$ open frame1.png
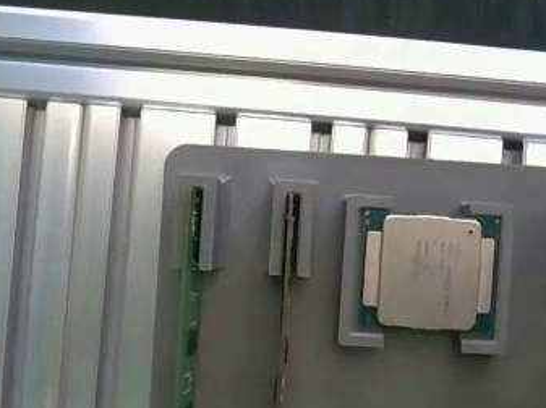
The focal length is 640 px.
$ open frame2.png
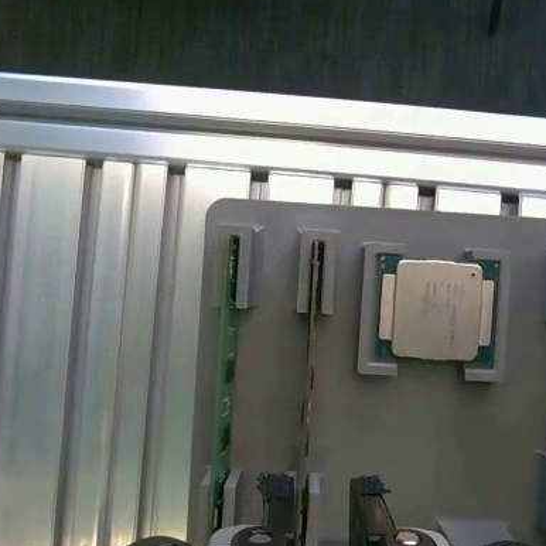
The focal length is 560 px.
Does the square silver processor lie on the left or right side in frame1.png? right
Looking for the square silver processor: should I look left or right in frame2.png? right
